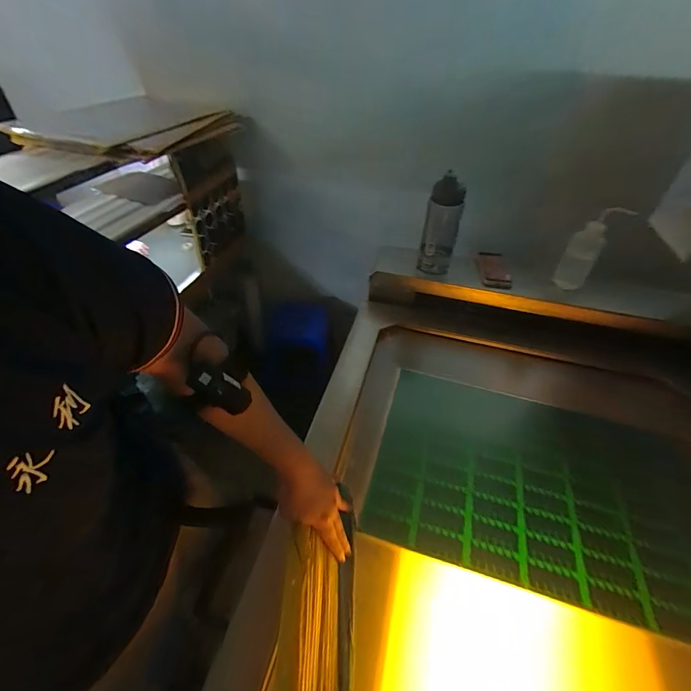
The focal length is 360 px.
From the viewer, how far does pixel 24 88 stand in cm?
117.8

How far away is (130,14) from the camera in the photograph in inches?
39.73

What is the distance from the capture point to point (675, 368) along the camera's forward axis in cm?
84.1

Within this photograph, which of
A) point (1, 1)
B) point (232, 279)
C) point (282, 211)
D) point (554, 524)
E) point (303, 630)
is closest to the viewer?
point (303, 630)

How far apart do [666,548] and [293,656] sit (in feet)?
2.10

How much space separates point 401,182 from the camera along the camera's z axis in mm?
1470

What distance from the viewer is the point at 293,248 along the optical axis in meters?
1.86

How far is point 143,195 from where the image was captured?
141.9cm

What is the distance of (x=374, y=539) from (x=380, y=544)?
13 millimetres

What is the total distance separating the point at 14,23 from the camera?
3.392ft

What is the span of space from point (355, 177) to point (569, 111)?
30.33 inches

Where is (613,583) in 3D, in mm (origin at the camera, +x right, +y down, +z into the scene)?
(422, 376, 564)

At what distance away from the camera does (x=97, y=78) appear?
1185mm

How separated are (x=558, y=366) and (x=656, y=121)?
844mm

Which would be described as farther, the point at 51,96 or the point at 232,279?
the point at 232,279

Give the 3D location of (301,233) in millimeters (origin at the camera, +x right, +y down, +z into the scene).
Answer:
(-222, -563, 1805)

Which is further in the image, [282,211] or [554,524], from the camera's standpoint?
[282,211]

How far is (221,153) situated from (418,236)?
3.018 feet

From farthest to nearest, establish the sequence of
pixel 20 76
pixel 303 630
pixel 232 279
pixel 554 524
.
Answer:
1. pixel 232 279
2. pixel 20 76
3. pixel 554 524
4. pixel 303 630

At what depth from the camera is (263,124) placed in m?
1.39

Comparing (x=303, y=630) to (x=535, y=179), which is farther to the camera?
(x=535, y=179)

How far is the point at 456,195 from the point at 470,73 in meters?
0.42

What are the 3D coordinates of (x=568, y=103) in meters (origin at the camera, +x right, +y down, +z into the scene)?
(0.693, -0.752, 1.112)
